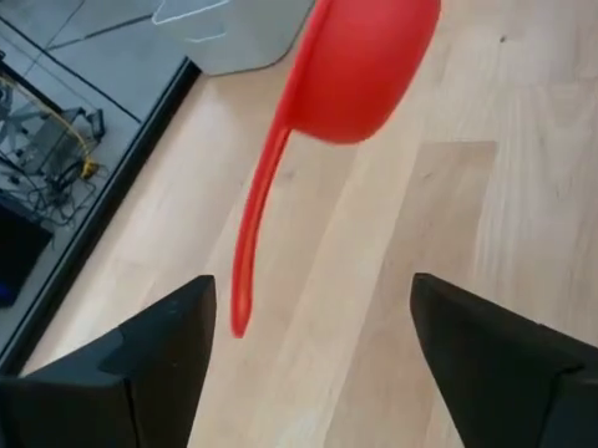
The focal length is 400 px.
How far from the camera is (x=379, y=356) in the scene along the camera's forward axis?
21.8cm

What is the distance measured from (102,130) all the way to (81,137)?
0.146 metres

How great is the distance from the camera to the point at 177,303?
85 millimetres

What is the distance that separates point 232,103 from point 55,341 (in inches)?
11.16

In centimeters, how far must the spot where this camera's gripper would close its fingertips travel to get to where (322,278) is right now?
15.1

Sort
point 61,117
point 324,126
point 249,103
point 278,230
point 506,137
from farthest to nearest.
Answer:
point 61,117
point 249,103
point 278,230
point 506,137
point 324,126

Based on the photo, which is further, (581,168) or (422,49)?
(581,168)

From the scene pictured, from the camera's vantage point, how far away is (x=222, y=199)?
34.5 cm

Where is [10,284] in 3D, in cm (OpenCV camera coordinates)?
(-158.1, 33.1, 211.1)

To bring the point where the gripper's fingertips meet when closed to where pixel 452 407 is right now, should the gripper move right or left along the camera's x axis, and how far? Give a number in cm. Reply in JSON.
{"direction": "right", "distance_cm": 2.9}

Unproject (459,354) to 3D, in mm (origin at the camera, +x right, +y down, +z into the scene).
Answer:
(33, 27, 85)

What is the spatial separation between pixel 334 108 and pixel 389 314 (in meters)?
0.151

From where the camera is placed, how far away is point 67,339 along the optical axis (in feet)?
1.130

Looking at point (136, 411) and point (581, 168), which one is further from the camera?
point (581, 168)

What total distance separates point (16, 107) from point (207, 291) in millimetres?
3563

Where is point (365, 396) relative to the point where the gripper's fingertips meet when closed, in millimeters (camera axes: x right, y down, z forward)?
(30, 70, 101)

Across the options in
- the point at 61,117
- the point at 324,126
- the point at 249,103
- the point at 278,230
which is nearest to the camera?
the point at 324,126

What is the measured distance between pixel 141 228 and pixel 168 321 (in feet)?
1.077

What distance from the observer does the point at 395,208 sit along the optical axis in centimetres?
26.2

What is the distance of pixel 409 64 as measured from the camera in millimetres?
108

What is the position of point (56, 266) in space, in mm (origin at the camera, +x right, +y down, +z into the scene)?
(-239, 42, 384)

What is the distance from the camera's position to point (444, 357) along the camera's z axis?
91 mm

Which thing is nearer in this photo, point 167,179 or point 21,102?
point 167,179

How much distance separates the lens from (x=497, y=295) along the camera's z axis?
0.208 meters

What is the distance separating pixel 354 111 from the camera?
0.108 meters

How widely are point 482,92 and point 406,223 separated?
0.108 m

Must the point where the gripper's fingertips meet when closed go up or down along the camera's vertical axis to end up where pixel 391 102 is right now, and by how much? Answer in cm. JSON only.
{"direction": "up", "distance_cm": 5.3}
